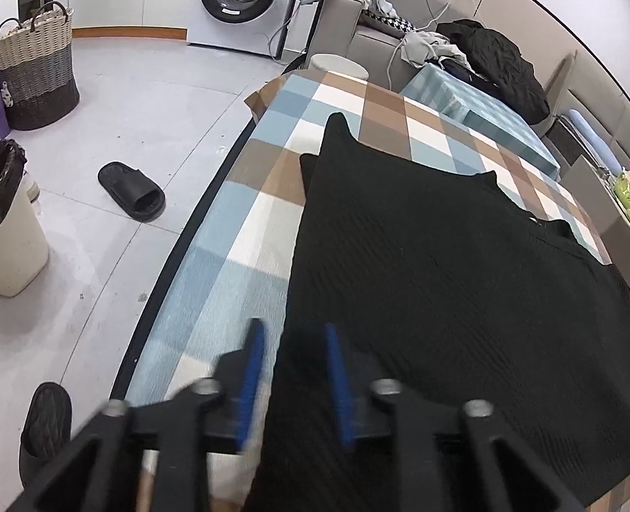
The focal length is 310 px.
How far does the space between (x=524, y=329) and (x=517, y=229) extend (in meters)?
0.15

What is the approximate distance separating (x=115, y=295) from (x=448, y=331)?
768 mm

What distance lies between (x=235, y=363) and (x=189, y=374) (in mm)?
85

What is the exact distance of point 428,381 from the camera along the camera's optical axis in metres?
0.16

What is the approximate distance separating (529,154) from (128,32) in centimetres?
294.0

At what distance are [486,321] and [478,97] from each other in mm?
1470

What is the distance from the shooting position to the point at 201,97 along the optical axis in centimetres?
132.0

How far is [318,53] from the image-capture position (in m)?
1.51

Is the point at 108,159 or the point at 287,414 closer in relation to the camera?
the point at 287,414

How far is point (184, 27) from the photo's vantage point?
1709 millimetres

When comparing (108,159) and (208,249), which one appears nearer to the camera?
(208,249)

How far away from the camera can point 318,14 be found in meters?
1.36

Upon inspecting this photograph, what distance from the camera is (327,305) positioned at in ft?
0.57

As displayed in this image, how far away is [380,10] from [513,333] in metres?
1.99

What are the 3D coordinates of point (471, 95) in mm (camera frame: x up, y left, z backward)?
(753, -754, -1178)

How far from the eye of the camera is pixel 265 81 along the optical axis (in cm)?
158.8

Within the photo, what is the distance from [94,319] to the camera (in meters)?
0.61

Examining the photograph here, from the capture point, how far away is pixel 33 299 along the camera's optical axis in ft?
1.84

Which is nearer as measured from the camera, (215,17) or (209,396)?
(209,396)

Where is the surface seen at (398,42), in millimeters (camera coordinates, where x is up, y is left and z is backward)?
(1243, -510, -1445)

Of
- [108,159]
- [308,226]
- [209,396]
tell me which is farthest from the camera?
[108,159]

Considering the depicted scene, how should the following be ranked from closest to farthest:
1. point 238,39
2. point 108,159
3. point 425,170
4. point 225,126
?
1. point 425,170
2. point 108,159
3. point 225,126
4. point 238,39

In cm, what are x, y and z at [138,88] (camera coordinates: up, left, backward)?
(89.2, 92.2, -126.0)
